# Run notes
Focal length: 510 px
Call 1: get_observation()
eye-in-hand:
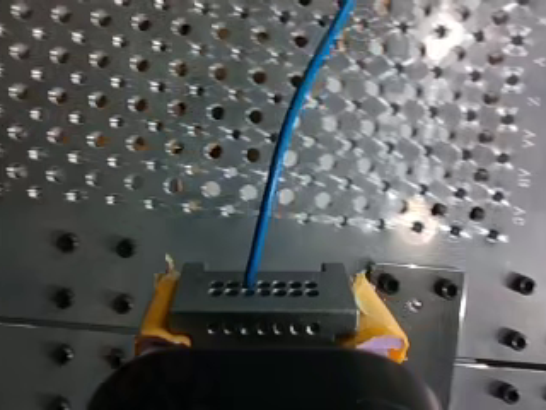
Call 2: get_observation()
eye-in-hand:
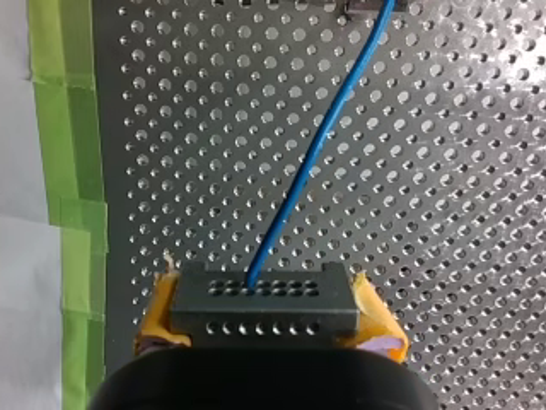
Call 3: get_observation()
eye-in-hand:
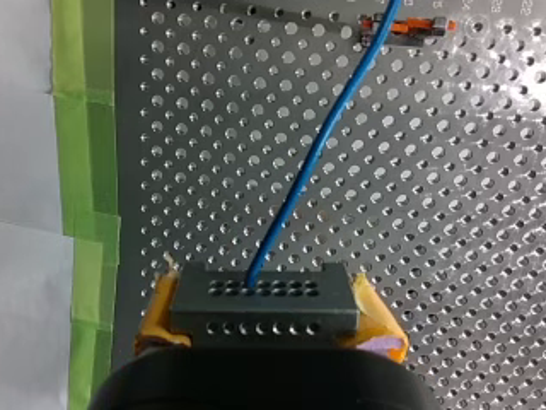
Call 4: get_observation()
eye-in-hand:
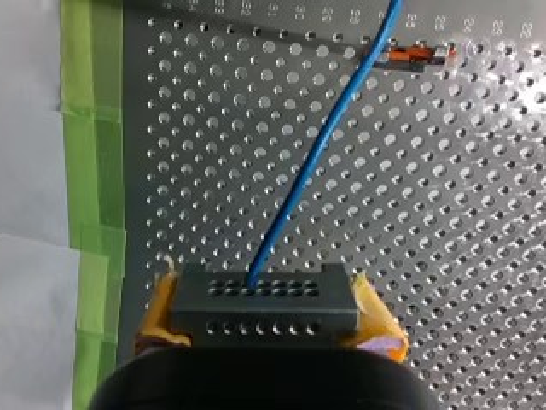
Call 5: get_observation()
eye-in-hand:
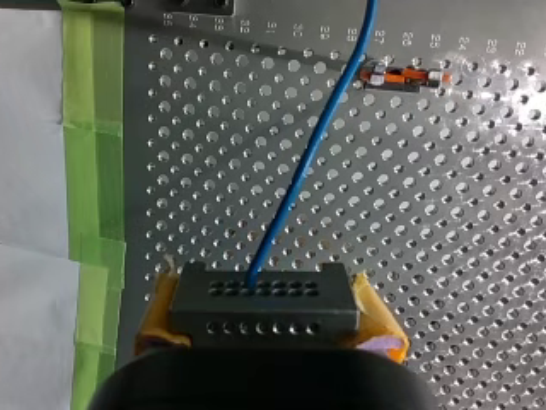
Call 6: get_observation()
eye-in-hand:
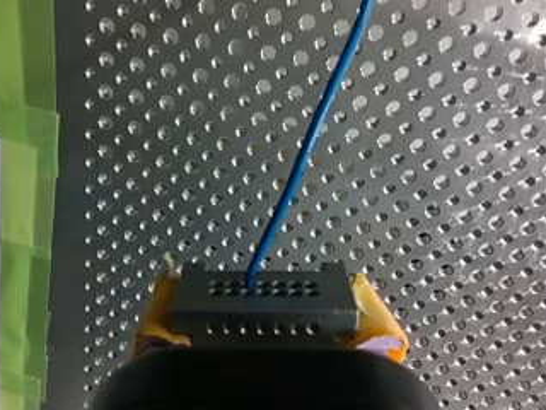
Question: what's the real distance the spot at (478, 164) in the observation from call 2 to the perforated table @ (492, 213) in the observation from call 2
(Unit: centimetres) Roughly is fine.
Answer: 4 cm

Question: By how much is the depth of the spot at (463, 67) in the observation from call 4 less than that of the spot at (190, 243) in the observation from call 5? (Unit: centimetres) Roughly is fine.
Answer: 6 cm

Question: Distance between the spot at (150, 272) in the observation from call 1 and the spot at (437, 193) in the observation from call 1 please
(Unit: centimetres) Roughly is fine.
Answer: 16 cm

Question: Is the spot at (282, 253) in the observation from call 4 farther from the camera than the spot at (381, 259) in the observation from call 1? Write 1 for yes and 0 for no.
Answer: 1

